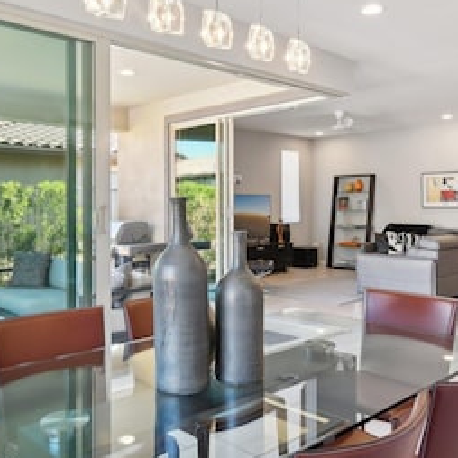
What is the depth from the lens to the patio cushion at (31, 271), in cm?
302.5
